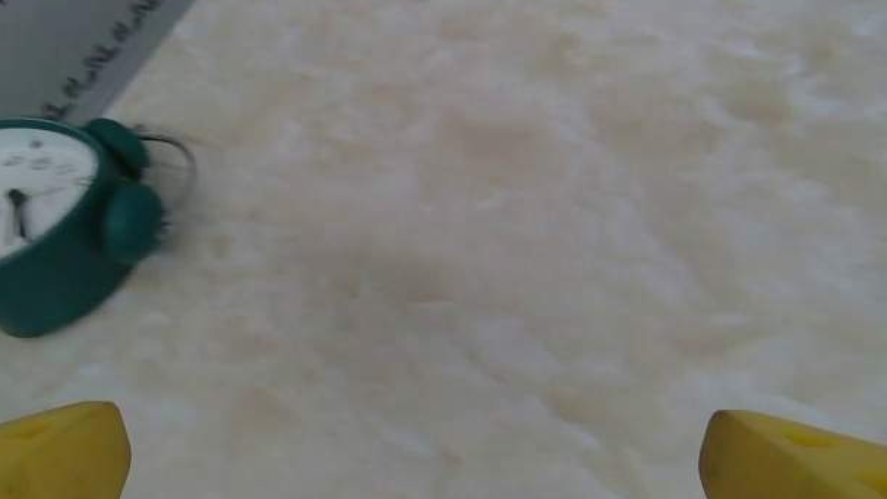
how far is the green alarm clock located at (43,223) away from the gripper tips About 8.3 inches
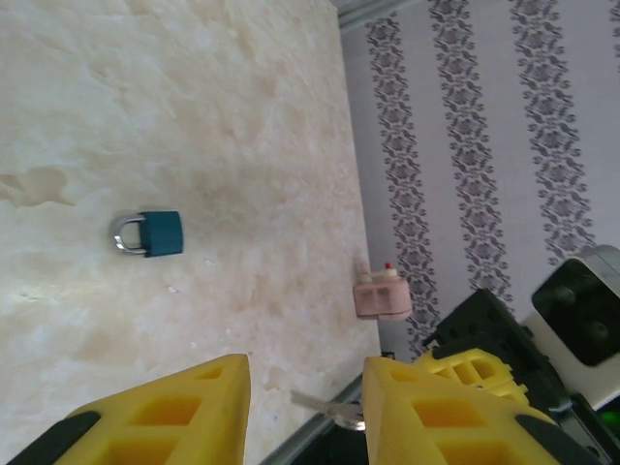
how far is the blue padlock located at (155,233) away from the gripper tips About 9.7 inches
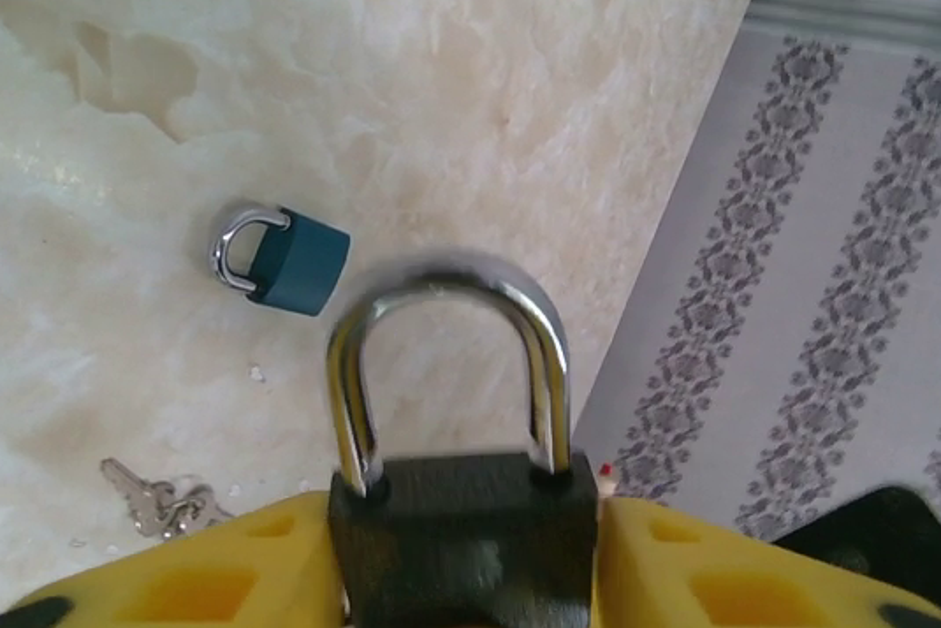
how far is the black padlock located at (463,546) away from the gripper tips About 0.6 inches
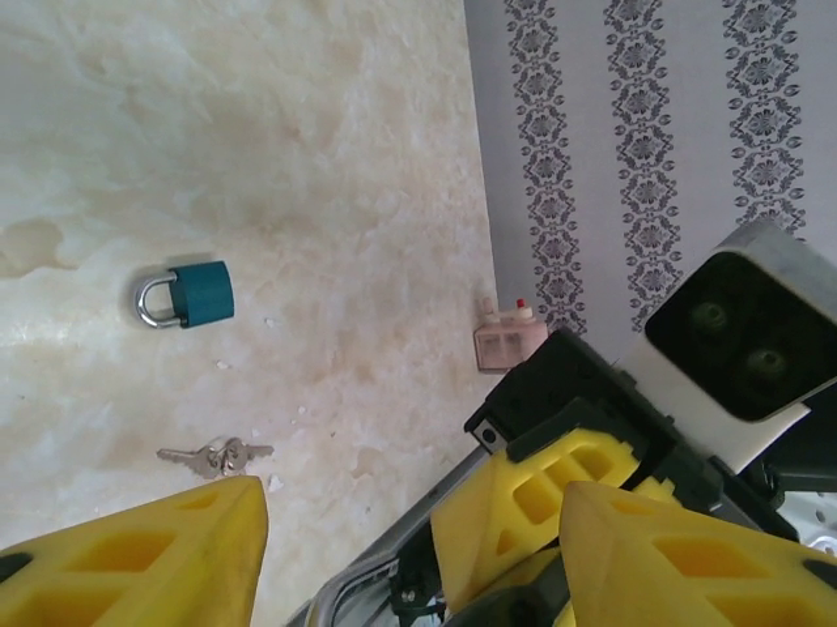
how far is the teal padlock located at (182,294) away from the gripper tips About 9.9 inches
